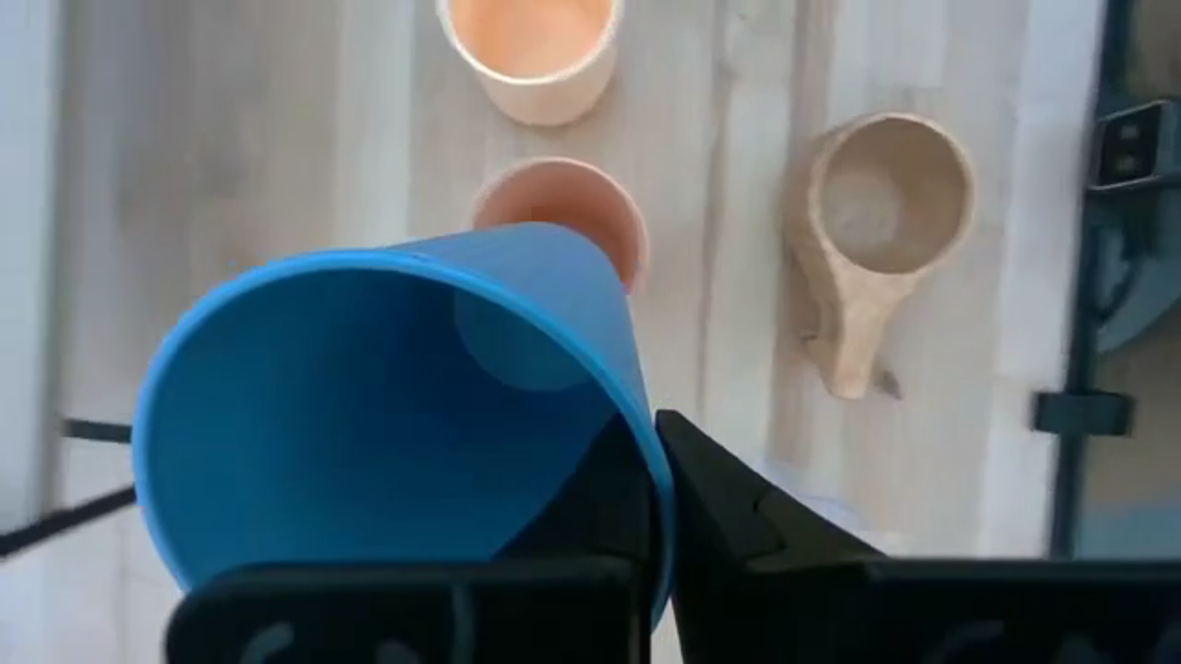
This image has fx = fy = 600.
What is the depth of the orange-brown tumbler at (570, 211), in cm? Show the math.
Real span ≈ 6.9 cm
Edge pixels: (495, 181), (648, 244)
Span in the image = √((648 − 495)² + (244 − 181)²) = 165 px
Depth = focal length × real span / span in the image = 600 × 6.9 / 165 = 25.1 cm
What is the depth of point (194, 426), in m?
0.097
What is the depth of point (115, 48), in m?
0.369
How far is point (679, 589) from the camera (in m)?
0.084
